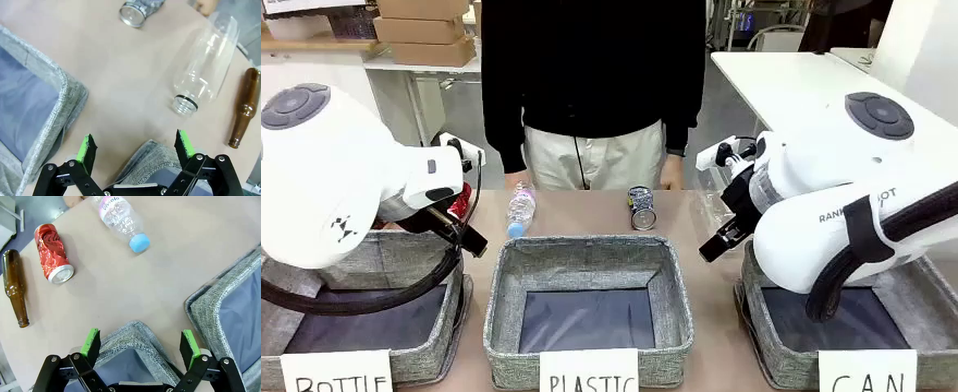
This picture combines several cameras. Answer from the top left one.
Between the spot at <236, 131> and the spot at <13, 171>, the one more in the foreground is the spot at <13, 171>.
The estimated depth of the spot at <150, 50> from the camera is 27 centimetres.
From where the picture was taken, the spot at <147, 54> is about 27 centimetres away.
